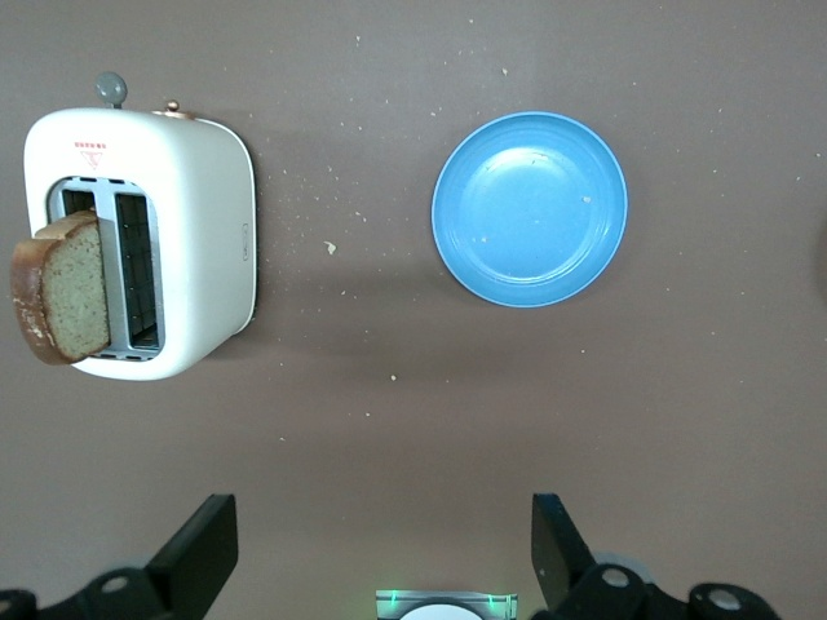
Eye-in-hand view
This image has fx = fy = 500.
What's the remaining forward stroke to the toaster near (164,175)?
23.0 cm.
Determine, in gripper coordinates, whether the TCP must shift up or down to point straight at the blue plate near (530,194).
In the gripper frame, pointing straight at the blue plate near (530,194) requires the gripper to move up.
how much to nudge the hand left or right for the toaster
For the toaster: 18.4 cm to the left.
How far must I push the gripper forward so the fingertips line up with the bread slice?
19.6 cm or so.
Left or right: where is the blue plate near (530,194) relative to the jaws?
Looks like right.
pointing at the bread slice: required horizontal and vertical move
Approximately 24.6 cm to the left and 6.4 cm up.
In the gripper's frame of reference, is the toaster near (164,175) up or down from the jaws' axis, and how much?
In the tool frame, the vertical correction needed to align with the toaster near (164,175) is 15.0 cm up.
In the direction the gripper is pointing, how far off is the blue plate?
It's 37.3 cm.
